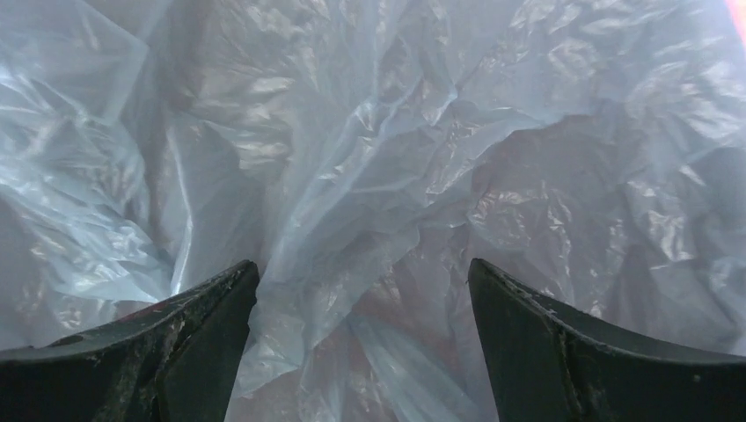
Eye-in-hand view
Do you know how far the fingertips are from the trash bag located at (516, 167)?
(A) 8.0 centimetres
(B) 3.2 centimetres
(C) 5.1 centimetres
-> A
